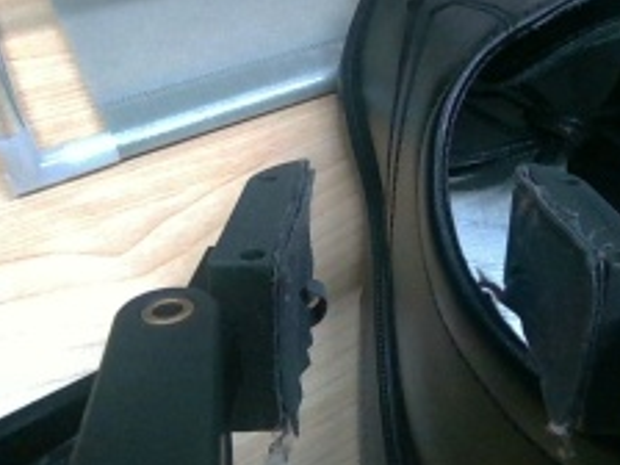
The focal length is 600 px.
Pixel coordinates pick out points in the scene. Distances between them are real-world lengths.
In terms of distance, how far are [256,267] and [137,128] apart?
163 mm

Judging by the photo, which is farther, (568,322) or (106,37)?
(106,37)

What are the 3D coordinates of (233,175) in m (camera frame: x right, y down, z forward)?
(-0.027, -0.021, 0.221)

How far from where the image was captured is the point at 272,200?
0.311ft

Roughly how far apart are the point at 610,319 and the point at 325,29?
22.0cm

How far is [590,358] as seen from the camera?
0.076 m

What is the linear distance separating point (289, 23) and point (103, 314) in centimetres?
15.0

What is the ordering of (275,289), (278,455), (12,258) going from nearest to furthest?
(275,289)
(278,455)
(12,258)

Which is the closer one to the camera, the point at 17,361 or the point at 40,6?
the point at 17,361

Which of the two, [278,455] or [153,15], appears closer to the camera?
[278,455]

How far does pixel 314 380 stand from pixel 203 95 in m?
0.121

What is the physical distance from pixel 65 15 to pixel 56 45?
20 mm

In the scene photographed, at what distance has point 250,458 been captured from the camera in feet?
0.557

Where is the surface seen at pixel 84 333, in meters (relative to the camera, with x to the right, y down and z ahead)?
(-0.067, 0.030, 0.187)

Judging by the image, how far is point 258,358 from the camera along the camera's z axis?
0.261 ft

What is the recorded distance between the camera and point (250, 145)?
23.0 cm

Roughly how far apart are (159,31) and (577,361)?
23.1cm

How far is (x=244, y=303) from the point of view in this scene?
0.078 meters

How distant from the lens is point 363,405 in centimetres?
17.2

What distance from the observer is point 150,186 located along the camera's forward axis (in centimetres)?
21.7

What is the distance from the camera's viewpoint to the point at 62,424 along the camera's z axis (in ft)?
0.228

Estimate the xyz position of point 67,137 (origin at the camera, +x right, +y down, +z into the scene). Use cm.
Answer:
(-8.8, -3.5, 22.6)

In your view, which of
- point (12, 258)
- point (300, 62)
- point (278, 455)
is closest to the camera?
point (278, 455)
